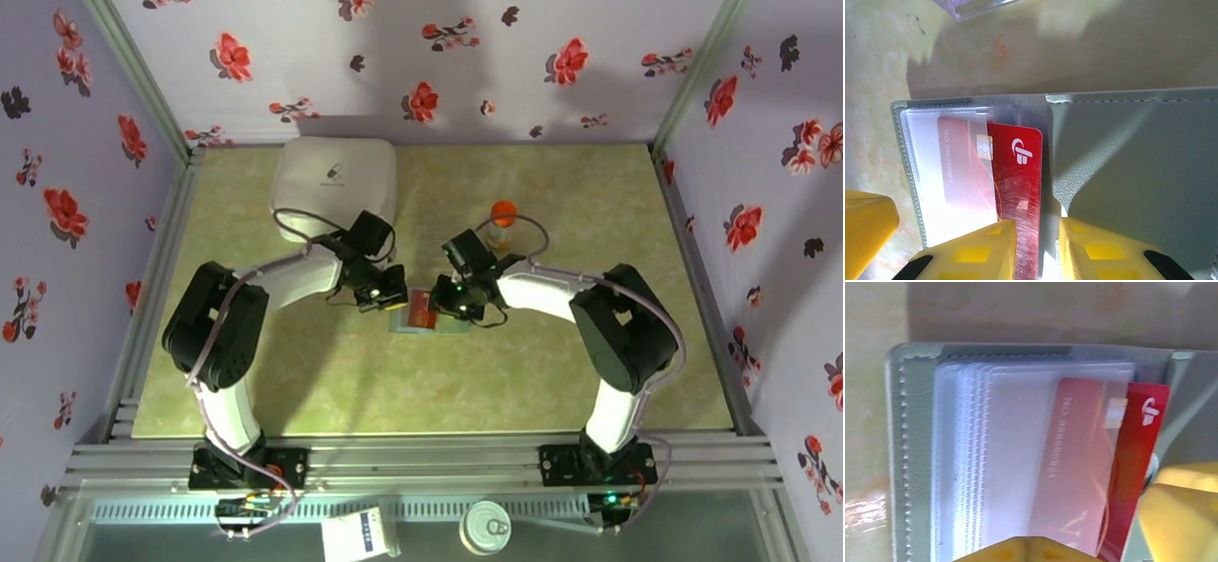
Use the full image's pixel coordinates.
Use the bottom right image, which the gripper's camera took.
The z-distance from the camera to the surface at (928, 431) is 100 mm.
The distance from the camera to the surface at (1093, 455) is 122 mm.
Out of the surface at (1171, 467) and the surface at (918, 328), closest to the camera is the surface at (918, 328).
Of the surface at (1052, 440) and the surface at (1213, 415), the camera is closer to the surface at (1052, 440).
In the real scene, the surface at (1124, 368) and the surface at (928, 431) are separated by 65 mm, point to point.
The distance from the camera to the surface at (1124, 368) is 117 mm.
